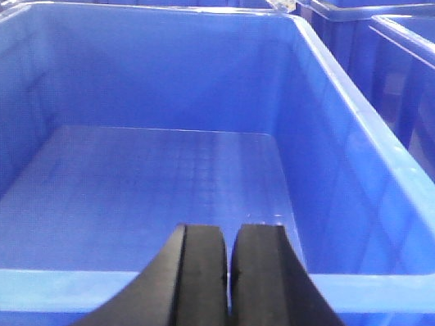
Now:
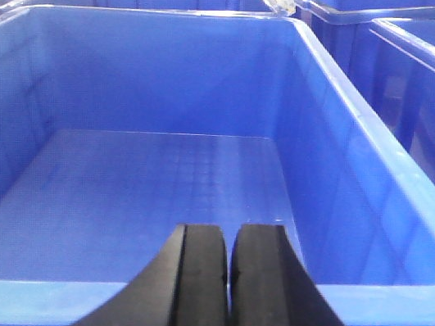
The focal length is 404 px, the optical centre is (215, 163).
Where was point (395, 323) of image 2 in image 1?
[389, 311]
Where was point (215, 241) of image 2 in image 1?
on the gripper
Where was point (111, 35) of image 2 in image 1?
[111, 32]
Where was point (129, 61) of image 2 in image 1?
[130, 58]
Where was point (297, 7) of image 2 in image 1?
[297, 4]
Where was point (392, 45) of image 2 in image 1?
[392, 42]
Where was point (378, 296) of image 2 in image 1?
[373, 285]
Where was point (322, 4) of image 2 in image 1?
[322, 1]
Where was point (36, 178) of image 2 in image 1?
[38, 173]
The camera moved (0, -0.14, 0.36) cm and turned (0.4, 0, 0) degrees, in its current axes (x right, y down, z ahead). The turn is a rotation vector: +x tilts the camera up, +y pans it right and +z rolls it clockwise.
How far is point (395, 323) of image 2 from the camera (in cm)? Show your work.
Match in image 1: (389, 311)
Lens distortion: small
Without the rotation = (389, 311) rotated by (-0.4, 0, 0) degrees = (389, 314)
Shift in y = 314 - 323 = -9 px, too small to triangulate
Estimated depth ≈ 12.1 cm
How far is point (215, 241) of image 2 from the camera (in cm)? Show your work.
Match in image 1: it moves with the camera, so can't triangulate
Estimated depth ≈ 10.7 cm
